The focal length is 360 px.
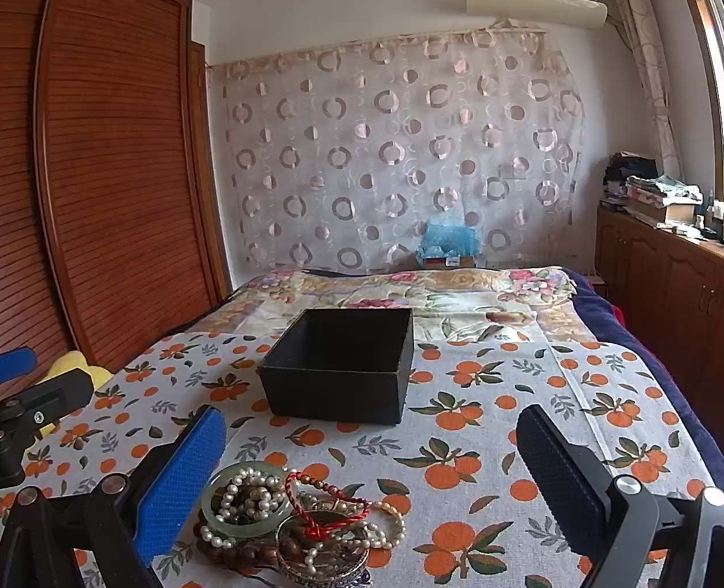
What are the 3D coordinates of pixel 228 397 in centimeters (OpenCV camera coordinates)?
(-14.7, 11.1, 35.9)

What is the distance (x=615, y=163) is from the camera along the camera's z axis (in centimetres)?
160.8

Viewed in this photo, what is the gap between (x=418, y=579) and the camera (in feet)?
0.524

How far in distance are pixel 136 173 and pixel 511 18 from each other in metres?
2.169

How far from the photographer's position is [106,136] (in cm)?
81.7

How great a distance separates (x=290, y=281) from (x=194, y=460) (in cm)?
147.9

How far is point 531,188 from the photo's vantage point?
6.210ft

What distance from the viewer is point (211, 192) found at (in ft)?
7.131

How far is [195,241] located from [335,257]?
3.572ft

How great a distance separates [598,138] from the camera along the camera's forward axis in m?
1.689

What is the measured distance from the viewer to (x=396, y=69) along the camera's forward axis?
181.8 cm

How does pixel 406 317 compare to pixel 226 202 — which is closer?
pixel 406 317

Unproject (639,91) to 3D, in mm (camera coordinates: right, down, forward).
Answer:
(1768, -1346, 1482)

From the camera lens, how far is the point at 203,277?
1.387 metres

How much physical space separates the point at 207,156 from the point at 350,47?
45.56 inches

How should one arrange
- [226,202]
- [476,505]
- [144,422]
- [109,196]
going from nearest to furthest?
[476,505] < [144,422] < [109,196] < [226,202]

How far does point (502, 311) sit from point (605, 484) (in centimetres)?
116.7

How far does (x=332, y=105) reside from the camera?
1962mm

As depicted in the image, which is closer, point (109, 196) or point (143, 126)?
point (109, 196)

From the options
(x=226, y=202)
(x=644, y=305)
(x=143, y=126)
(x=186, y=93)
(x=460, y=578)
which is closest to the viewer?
(x=460, y=578)

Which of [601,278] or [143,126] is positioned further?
[601,278]

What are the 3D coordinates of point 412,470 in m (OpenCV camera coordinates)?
(0.038, 0.135, 0.247)

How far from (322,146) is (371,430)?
2.065 m
